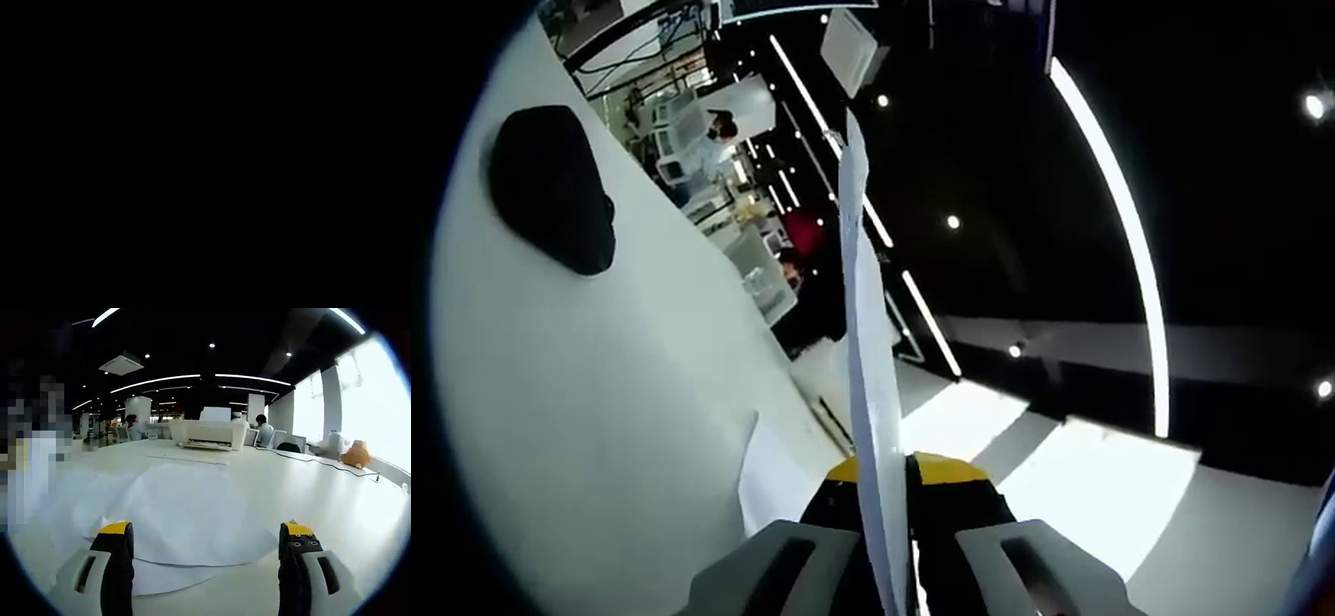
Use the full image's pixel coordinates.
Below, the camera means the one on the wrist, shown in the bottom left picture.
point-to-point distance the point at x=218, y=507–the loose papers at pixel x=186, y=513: 48mm.
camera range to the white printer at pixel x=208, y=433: 732mm.
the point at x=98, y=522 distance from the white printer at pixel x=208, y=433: 678mm.
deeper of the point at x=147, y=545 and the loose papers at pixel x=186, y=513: The loose papers at pixel x=186, y=513.
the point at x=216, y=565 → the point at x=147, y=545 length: 66mm.
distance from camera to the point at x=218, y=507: 187mm.
